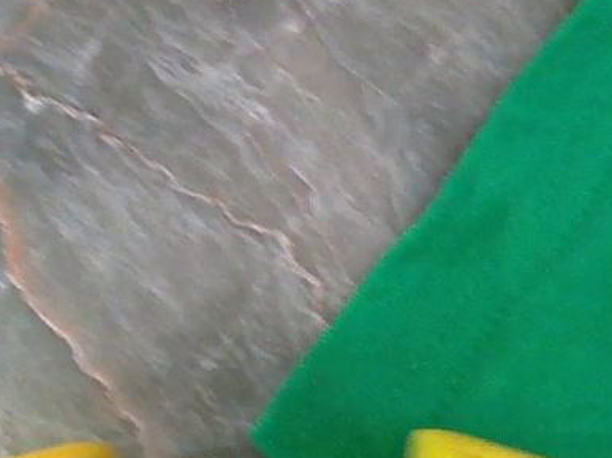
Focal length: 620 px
The surface at column 102, row 274 is at a depth of ten centimetres.
The surface at column 576, row 215 lies at roughly eleven centimetres from the camera.
Judging by eye, the surface at column 154, row 168 is ten centimetres from the camera.
A string stretched from the surface at column 601, row 8 to the surface at column 102, row 274 would measure ten centimetres.
Measured point to point, the surface at column 576, row 215 and the surface at column 2, row 136 are ten centimetres apart.
Seen from the camera, the surface at column 601, row 8 lies at a depth of eleven centimetres.
